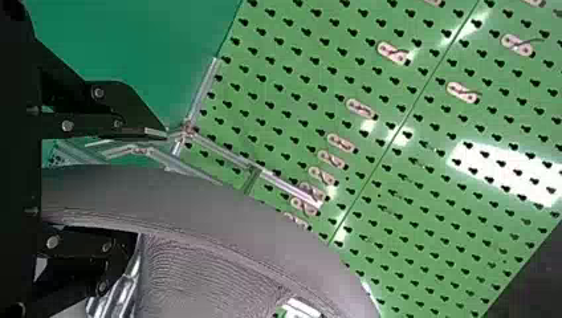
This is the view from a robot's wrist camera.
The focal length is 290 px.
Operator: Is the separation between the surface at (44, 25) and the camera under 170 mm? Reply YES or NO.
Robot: NO
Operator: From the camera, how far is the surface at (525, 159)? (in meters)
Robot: approximately 0.722 m
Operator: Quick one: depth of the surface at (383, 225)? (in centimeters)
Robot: approximately 78.1 cm
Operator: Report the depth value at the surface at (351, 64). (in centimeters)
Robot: approximately 70.6 cm
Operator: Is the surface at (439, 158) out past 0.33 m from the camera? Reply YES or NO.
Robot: YES
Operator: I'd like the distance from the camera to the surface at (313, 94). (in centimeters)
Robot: approximately 72.6 cm
